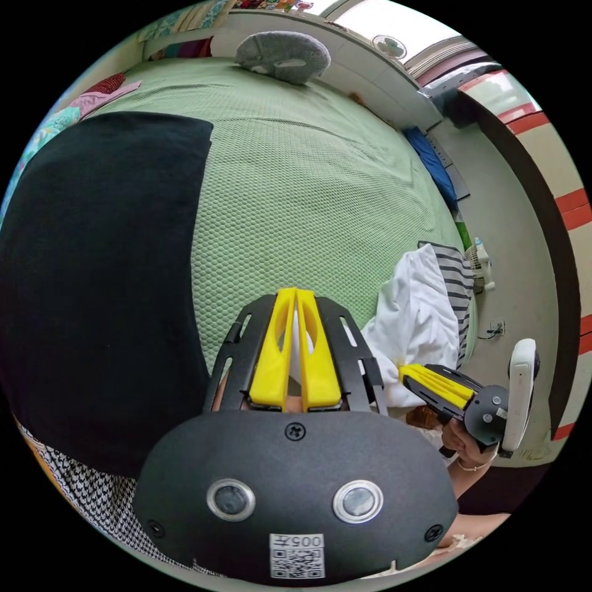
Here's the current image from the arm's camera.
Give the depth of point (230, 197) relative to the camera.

21.3 centimetres

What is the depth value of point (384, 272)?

33.1 centimetres

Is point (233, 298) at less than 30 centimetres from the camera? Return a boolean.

true

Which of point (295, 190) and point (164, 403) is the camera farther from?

point (295, 190)

